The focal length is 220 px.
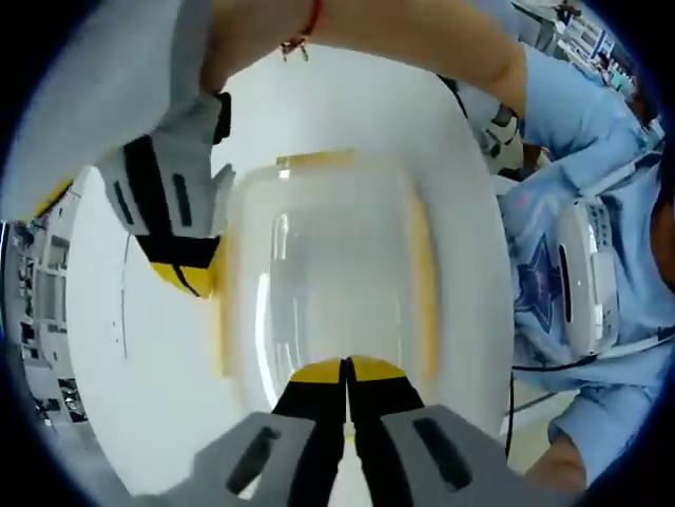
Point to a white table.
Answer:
(159,401)

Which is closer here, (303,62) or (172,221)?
(172,221)

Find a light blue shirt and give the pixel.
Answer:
[637,277]

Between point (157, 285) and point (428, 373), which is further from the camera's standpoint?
point (157, 285)

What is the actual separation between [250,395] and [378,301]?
0.173 m

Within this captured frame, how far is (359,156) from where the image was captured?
0.783 feet

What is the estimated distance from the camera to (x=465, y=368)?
0.587 ft

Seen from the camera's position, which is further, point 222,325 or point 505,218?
point 505,218

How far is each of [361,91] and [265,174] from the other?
190mm

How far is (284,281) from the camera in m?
0.215

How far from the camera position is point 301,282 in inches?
8.39

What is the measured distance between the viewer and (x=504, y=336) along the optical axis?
18.1 cm

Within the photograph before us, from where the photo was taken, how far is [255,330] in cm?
20.7

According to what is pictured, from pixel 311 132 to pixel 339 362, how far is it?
261 millimetres

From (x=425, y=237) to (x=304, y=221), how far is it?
0.125 metres

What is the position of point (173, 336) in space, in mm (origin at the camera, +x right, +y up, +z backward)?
(-220, -109, -213)

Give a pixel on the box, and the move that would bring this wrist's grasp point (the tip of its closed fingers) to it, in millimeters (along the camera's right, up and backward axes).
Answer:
(328,285), offset (-11, 19, -86)

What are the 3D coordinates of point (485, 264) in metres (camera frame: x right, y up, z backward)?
(0.151, -0.012, -0.200)

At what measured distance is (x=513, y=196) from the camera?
0.872 ft

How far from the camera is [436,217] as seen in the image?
21.5 centimetres
